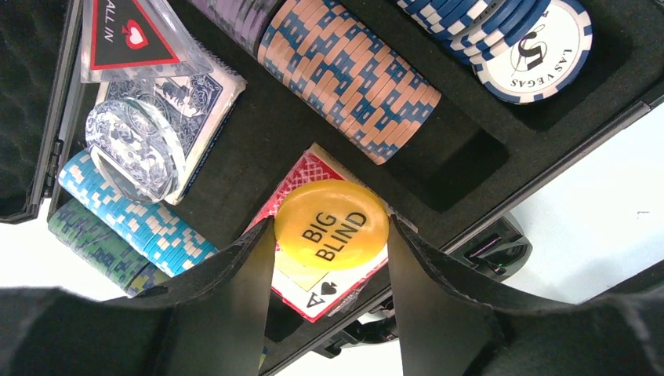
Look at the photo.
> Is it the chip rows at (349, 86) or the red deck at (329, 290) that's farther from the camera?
the red deck
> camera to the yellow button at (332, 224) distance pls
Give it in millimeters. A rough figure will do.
142 mm
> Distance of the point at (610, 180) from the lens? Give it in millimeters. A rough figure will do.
176 mm
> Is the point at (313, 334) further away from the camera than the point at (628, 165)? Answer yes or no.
yes
